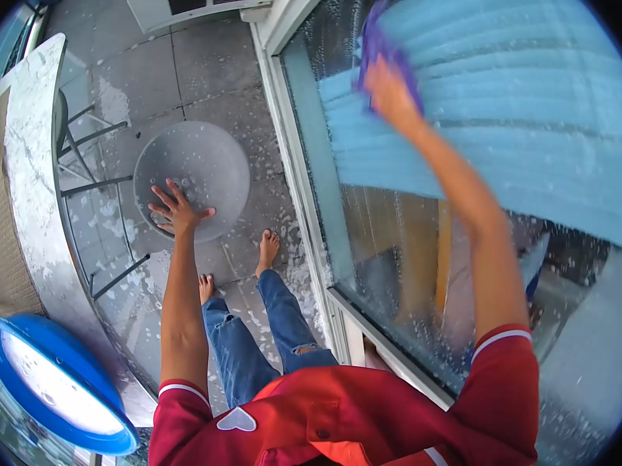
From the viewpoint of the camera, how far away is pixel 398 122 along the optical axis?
362mm

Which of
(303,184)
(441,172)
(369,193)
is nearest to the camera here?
(441,172)

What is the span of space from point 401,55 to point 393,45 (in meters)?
0.031

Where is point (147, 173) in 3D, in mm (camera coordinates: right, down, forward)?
(-362, -136, 426)

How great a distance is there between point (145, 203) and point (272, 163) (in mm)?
602

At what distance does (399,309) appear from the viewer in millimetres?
619

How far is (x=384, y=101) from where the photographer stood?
38.3 cm

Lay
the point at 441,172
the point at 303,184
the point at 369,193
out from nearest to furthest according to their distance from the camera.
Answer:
the point at 441,172 → the point at 369,193 → the point at 303,184

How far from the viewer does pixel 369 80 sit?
0.408m

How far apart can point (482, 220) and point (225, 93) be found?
968 mm

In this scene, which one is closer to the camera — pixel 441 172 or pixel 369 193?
pixel 441 172

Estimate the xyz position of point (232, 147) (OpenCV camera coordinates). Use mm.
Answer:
(-171, -191, 484)

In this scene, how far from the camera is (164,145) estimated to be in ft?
1.389

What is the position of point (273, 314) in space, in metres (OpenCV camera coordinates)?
(-0.115, 0.249, 0.697)

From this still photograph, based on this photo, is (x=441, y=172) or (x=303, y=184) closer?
(x=441, y=172)

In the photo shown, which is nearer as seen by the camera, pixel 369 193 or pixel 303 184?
pixel 369 193

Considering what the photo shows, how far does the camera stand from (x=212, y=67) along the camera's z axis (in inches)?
29.62

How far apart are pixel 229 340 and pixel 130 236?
61.3cm

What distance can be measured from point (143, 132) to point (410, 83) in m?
0.913

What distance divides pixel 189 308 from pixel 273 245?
73.9 centimetres

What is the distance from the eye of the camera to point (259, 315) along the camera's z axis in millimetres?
1118

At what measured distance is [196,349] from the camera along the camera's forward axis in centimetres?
24.7

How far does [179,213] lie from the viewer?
444mm
